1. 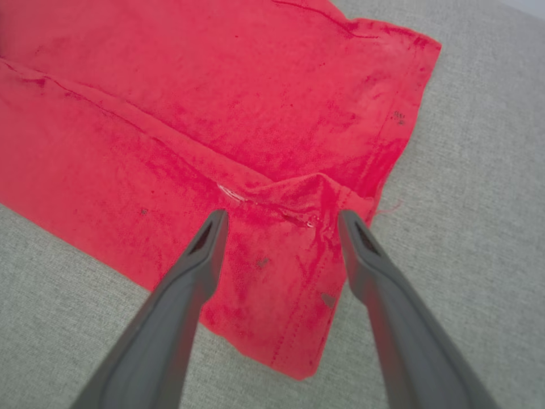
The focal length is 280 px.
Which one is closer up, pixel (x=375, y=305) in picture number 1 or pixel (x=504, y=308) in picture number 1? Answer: pixel (x=375, y=305) in picture number 1
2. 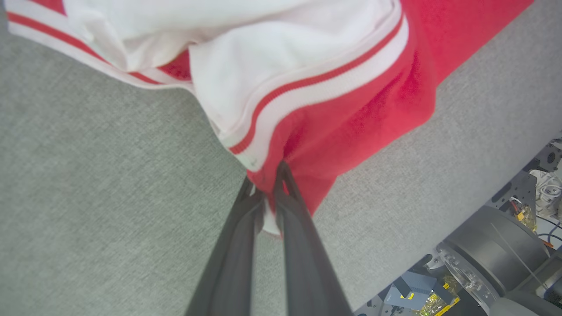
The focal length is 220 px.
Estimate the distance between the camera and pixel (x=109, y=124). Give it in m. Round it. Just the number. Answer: 0.11
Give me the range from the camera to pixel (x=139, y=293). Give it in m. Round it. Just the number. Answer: 0.13
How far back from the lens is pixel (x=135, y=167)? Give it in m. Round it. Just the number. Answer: 0.11
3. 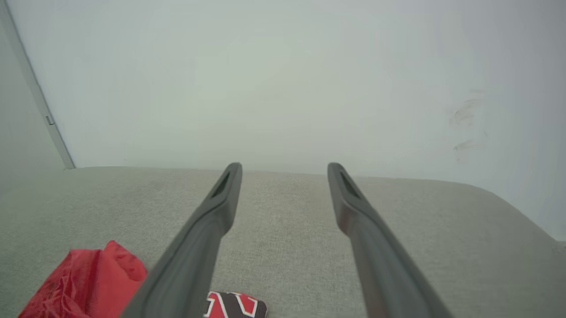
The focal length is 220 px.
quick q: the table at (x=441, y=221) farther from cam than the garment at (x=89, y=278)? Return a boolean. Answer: true
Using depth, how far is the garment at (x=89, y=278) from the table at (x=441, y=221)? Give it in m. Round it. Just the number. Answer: 0.46
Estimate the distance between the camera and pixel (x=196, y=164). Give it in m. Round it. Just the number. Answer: 0.75
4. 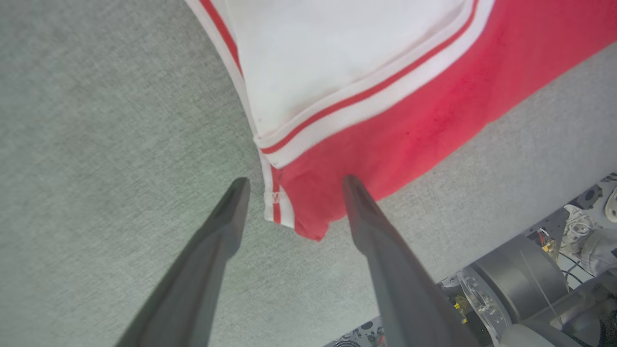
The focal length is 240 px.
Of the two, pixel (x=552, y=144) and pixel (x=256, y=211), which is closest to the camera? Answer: pixel (x=256, y=211)
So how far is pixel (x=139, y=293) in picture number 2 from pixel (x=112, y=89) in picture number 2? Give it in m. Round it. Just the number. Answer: 0.13
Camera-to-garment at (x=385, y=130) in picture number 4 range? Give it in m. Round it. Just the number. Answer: 0.12
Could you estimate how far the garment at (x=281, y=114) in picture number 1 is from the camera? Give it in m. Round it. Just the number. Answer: 0.18
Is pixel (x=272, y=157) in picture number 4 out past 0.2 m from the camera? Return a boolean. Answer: false
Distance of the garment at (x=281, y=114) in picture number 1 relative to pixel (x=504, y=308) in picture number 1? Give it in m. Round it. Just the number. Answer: 0.18
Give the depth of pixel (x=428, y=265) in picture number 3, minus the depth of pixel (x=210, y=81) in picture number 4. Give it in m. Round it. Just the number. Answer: 0.15
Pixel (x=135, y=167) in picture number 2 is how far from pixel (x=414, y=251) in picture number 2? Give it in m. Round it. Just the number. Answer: 0.21
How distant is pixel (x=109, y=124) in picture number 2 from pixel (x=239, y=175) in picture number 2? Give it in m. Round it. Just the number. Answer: 0.07
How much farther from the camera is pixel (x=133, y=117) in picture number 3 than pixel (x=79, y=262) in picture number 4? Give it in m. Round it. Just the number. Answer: 0.62
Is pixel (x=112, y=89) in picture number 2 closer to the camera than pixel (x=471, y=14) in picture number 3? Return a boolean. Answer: true
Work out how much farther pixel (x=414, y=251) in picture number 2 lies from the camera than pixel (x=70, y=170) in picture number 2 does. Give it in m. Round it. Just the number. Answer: 0.06
